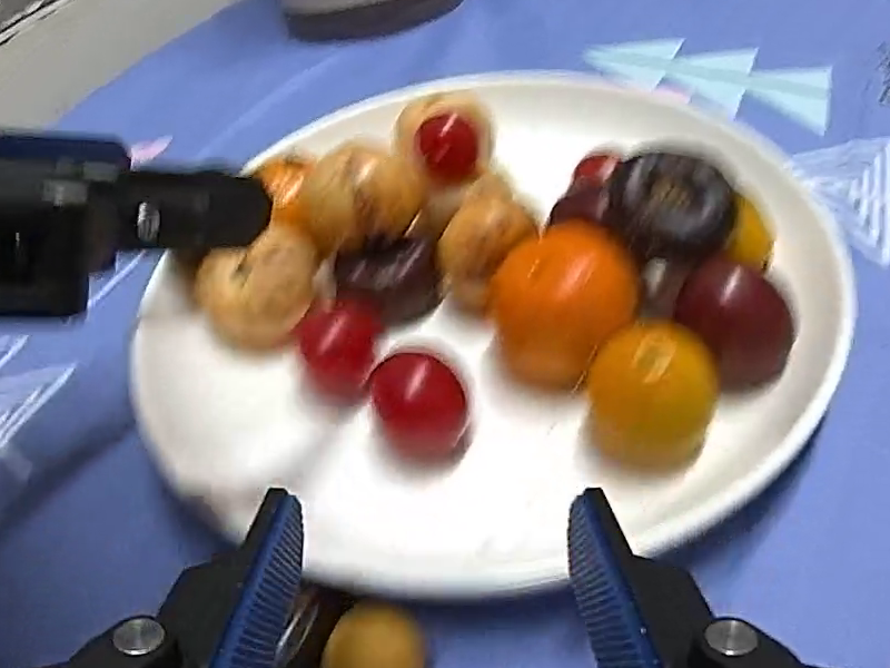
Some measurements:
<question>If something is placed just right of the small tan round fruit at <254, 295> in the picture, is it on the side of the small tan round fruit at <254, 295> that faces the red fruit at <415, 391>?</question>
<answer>yes</answer>
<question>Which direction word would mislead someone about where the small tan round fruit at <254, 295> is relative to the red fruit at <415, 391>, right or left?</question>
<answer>right</answer>
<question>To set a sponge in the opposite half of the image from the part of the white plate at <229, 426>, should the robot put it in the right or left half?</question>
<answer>right</answer>
